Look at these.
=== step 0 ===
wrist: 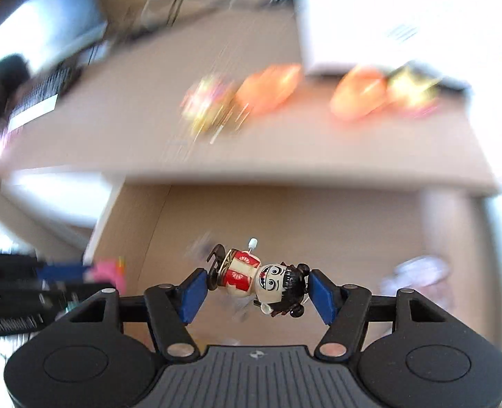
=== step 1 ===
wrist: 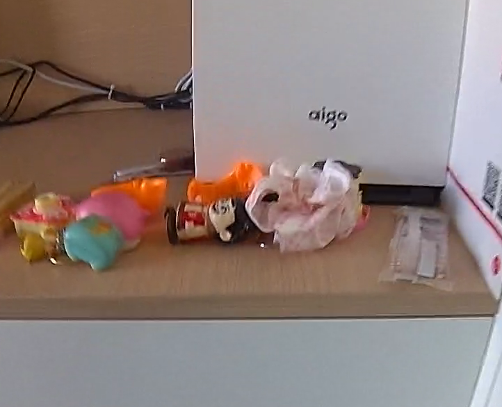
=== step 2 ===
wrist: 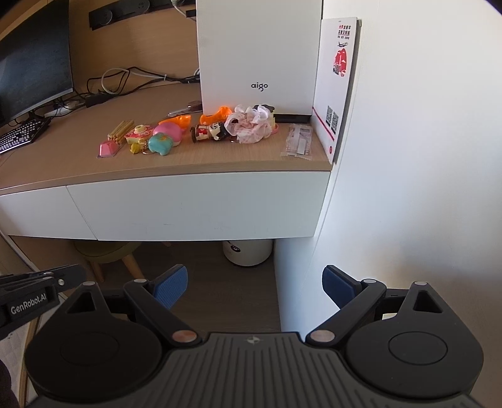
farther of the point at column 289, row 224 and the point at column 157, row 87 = The point at column 157, row 87
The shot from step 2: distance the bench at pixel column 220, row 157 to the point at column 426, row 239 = 0.30 m
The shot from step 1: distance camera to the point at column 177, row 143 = 0.64 m
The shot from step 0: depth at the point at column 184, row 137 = 0.26 m
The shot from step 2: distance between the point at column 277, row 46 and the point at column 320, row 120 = 0.16 m
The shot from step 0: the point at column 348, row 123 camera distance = 0.23 m
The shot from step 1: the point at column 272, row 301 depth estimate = 0.31 m
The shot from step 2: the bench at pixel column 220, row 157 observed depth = 0.35 m
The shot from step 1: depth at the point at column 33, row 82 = 0.81 m
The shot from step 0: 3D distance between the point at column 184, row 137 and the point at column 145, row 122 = 0.08 m
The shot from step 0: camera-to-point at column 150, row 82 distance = 0.37 m
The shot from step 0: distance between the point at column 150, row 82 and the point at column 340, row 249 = 0.39 m
